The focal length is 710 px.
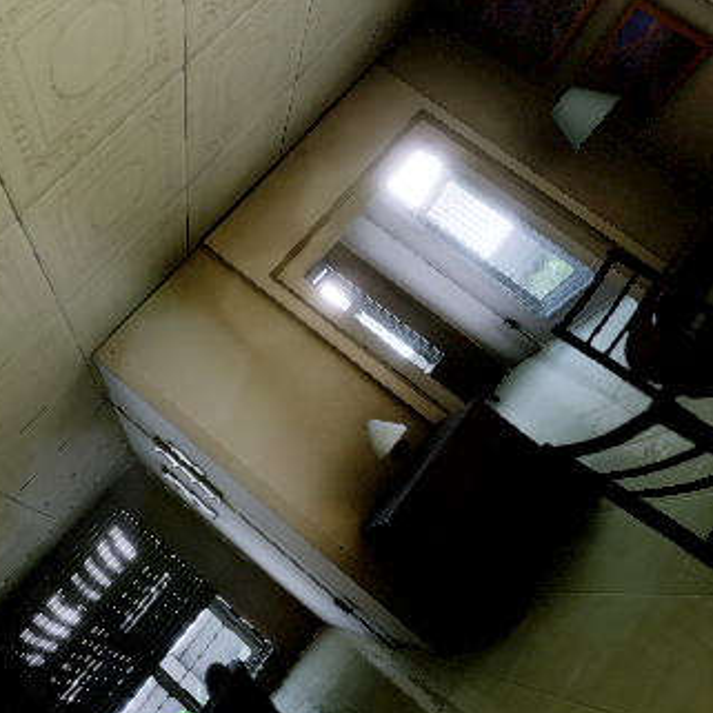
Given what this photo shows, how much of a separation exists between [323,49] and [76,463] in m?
3.91

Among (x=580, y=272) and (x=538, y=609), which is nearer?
(x=538, y=609)

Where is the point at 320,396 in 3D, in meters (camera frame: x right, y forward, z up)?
(-0.26, 4.64, -0.25)

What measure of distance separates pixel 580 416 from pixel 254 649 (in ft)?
14.8

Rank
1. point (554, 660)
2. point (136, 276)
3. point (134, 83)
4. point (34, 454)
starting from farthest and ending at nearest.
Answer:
point (34, 454) > point (136, 276) > point (554, 660) > point (134, 83)

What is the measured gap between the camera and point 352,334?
4805 mm

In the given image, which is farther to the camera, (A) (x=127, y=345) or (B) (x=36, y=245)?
(A) (x=127, y=345)

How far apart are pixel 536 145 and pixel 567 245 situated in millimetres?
812

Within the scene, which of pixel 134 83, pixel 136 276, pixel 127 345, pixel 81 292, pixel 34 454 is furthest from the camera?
pixel 34 454

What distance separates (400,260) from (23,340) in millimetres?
6122

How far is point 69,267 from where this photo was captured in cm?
330

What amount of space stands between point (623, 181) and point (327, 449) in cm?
307

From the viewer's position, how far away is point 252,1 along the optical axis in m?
3.13

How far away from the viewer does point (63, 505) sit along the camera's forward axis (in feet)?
21.4

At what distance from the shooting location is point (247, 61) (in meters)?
3.51

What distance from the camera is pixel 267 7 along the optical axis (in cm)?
331

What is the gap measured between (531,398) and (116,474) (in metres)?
4.45

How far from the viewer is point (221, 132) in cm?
382

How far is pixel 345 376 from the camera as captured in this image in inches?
186

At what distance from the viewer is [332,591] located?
17.8 ft

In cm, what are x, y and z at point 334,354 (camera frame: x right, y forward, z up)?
(-18, 475, 2)

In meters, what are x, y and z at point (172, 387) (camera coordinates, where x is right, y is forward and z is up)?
(-1.20, 4.43, -0.20)
